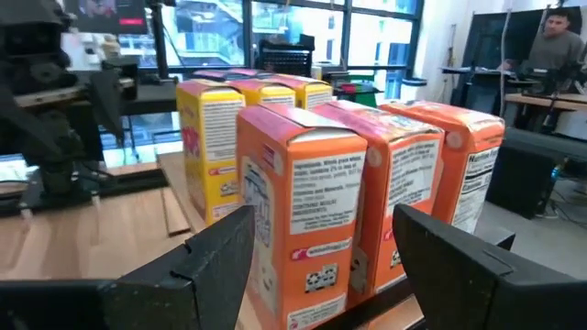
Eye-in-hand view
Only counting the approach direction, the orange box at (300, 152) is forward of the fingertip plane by 0.7 inches.
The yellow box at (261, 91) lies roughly 7.2 inches from the fingertips.
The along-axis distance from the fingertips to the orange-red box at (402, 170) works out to 1.5 inches.
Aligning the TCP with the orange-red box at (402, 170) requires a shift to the right.
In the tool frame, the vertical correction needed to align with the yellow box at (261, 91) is 1.0 inches up.
